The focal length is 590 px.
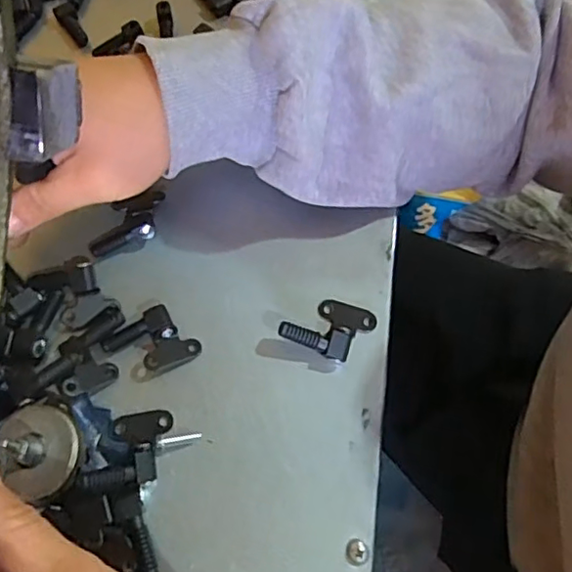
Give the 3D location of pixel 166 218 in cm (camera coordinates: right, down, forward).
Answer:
(-6.8, -3.9, 32.1)

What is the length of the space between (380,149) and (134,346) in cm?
15.7

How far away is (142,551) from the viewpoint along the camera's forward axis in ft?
0.866

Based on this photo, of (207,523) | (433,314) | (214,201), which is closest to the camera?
(207,523)

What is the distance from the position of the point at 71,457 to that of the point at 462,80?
25.2 centimetres

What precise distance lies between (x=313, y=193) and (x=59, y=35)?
0.698ft

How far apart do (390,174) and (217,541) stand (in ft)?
0.620

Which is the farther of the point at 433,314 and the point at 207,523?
the point at 433,314

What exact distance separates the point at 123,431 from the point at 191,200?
125 millimetres

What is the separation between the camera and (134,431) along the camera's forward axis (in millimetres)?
286

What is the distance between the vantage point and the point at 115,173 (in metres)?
0.254

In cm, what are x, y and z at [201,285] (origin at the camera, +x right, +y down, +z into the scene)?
(-4.6, -0.2, 31.3)

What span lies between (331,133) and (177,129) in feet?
0.261

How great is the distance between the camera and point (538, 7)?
283 mm

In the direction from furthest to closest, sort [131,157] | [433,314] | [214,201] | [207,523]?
[433,314]
[214,201]
[207,523]
[131,157]

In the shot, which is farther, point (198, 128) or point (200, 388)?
point (200, 388)

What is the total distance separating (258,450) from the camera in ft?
0.949

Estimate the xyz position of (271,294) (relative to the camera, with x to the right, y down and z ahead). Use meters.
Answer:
(-0.009, 0.003, 0.312)

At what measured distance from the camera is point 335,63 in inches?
10.62

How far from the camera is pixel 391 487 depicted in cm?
61.7

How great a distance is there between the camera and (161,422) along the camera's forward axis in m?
0.288

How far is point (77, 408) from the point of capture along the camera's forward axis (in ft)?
0.936

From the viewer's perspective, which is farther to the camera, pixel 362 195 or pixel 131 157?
pixel 362 195
